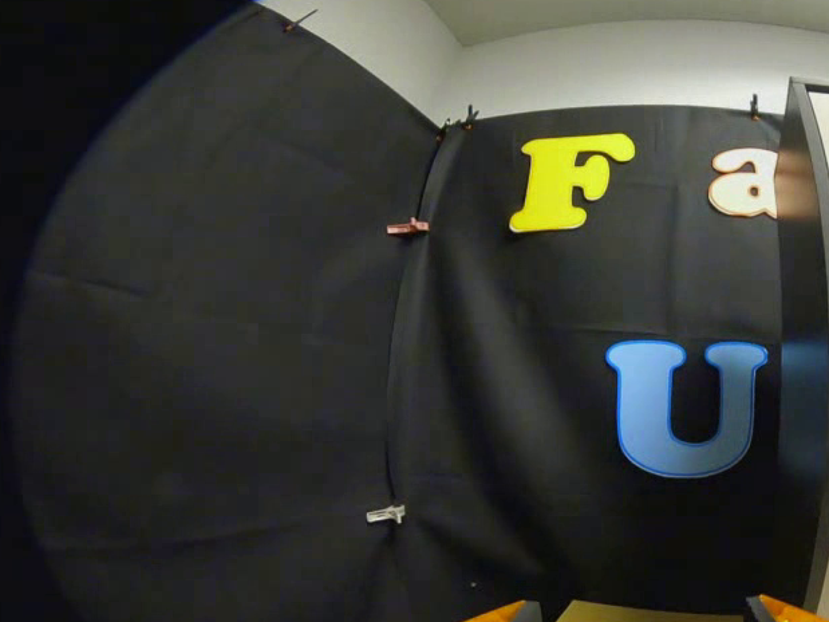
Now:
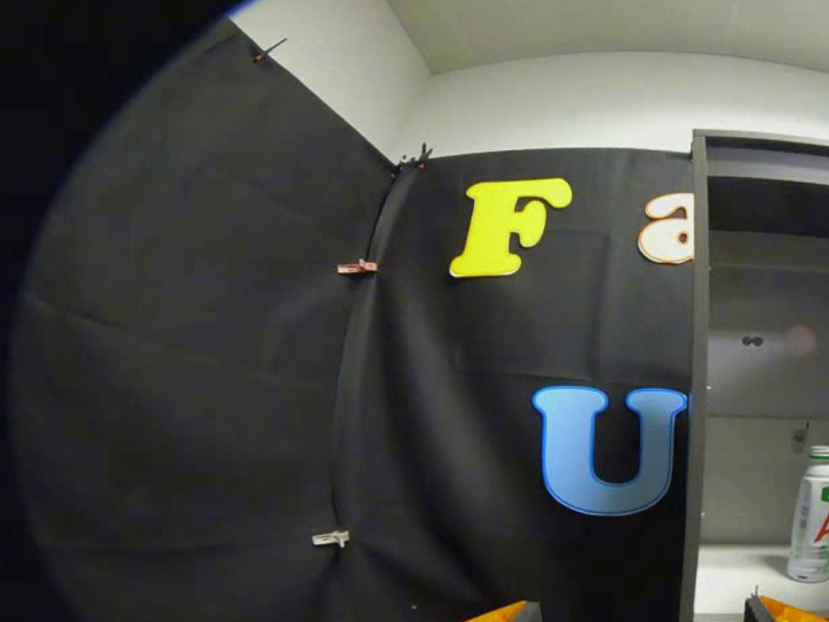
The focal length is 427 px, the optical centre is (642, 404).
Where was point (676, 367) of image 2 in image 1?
[756, 321]
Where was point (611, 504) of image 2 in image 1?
[691, 465]
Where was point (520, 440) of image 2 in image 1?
[592, 400]
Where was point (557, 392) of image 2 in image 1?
[632, 347]
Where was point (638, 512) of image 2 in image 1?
[718, 473]
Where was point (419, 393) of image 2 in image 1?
[481, 354]
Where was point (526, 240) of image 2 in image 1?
[591, 194]
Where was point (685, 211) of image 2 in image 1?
[753, 165]
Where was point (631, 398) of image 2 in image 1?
[710, 353]
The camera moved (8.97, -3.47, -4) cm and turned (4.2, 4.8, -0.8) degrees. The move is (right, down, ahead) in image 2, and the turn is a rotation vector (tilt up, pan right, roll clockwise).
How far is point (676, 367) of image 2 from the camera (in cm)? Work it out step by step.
In image 1: (756, 321)
Lens distortion: too large to triangulate
Depth by eye ≈ 89.4 cm
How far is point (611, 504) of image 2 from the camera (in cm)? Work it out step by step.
In image 1: (691, 465)
Lens distortion: too large to triangulate
Depth by eye ≈ 86.9 cm
